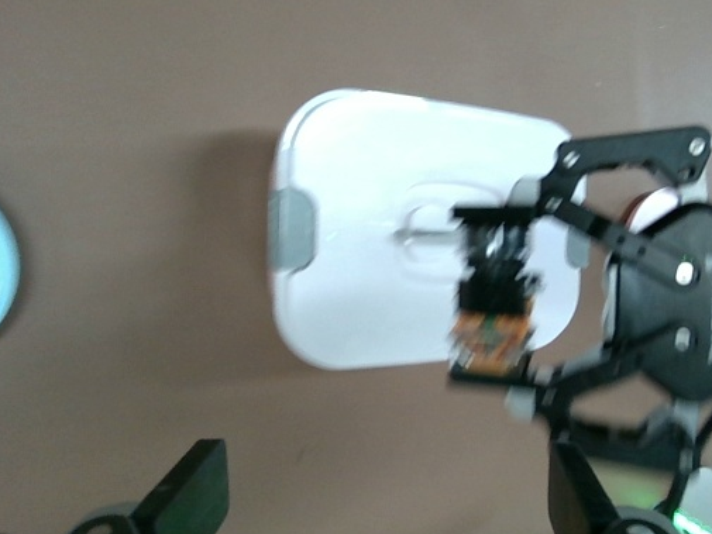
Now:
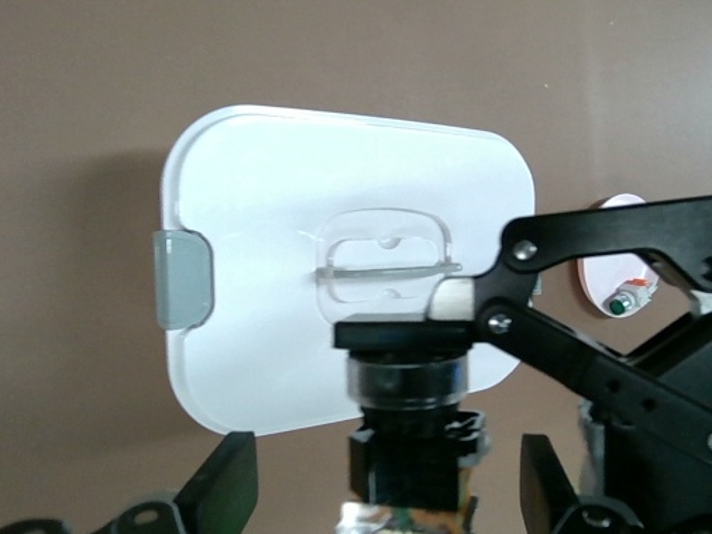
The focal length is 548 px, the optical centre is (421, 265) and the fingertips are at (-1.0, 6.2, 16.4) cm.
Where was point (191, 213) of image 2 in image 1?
[302, 175]
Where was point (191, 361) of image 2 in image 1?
[295, 299]
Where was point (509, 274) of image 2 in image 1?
[560, 176]
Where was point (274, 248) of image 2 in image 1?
[364, 209]
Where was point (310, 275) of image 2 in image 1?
[391, 235]
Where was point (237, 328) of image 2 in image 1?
[333, 274]
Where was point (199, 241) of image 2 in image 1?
[308, 198]
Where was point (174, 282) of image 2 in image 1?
[286, 230]
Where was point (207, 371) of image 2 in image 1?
[309, 308]
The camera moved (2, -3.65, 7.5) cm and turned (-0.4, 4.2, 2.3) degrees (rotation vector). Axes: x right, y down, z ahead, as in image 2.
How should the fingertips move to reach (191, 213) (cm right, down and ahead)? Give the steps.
Same point in image 1: (302, 175)
Lens distortion: small
With the camera's turn undone = (302, 175) rotated by (0.4, -4.2, -2.3) degrees = (255, 175)
Disparity in x = 255 - 191 = 64 px
Pixels from centre = 255 - 421 = -166 px
Depth = (focal length * move right - pixels from centre * move ahead) / disparity = (548 * 2 - (-166) * 7.5) / 64 = (1096 - (-1245)) / 64 = 2341 / 64 = 36.6 cm
Right of the camera = (x - centre x) * depth / focal length = (191 - 421) * 36.6 / 548 = -15.4 cm
Down from the camera = (y - centre y) * depth / focal length = (213 - 265) * 36.6 / 548 = -3.5 cm
From the fingertips = (right, down, depth) - fingertips = (-15.4, -3.5, 36.6) - (-1.0, 6.2, 16.4) = (-14.4, -9.7, 20.2) cm
Between the fingers? no
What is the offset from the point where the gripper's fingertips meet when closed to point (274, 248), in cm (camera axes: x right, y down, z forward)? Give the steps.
Same point in image 1: (364, 209)
Lens distortion: small
With the camera's turn undone = (364, 209) rotated by (0.4, -4.2, -2.3) degrees = (321, 208)
Disparity in x = 321 - 274 = 47 px
Pixels from centre = 321 - 421 = -100 px
Depth = (focal length * move right - pixels from centre * move ahead) / disparity = (548 * 2 - (-100) * 7.5) / 47 = (1096 - (-750)) / 47 = 1846 / 47 = 39.3 cm
Right of the camera = (x - centre x) * depth / focal length = (274 - 421) * 39.3 / 548 = -10.5 cm
Down from the camera = (y - centre y) * depth / focal length = (248 - 265) * 39.3 / 548 = -1.2 cm
From the fingertips = (right, down, depth) - fingertips = (-10.5, -1.2, 39.3) - (-1.0, 6.2, 16.4) = (-9.5, -7.4, 22.9) cm
Between the fingers? no
